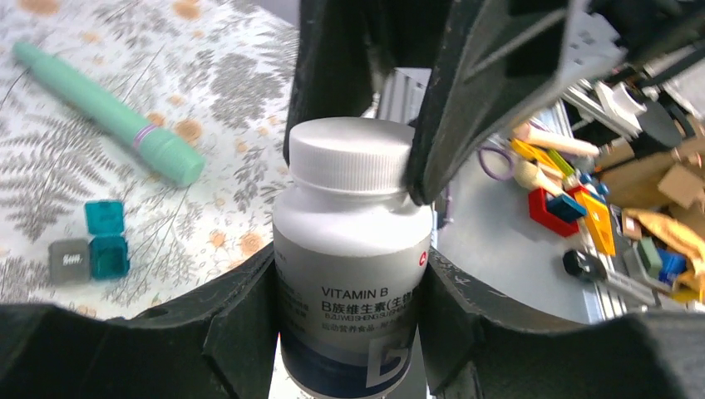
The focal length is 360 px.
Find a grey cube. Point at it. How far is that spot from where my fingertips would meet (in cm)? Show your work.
Where the fingertips would meet: at (348, 248), depth ≈ 14.9 cm
Grey cube: at (69, 255), depth ≈ 31.0 cm
Forward = object depth − fingertip depth = 31.0 − 14.9 = 16.1 cm
Right of the fingertips ≈ -24.8 cm
Down from the fingertips ≈ 2.7 cm
Straight-line distance = √(forward² + right² + down²) = √(16.1² + (-24.8)² + 2.7²) = 29.7 cm
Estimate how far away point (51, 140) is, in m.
0.373
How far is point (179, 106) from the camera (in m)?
0.466
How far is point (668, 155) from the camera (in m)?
2.384
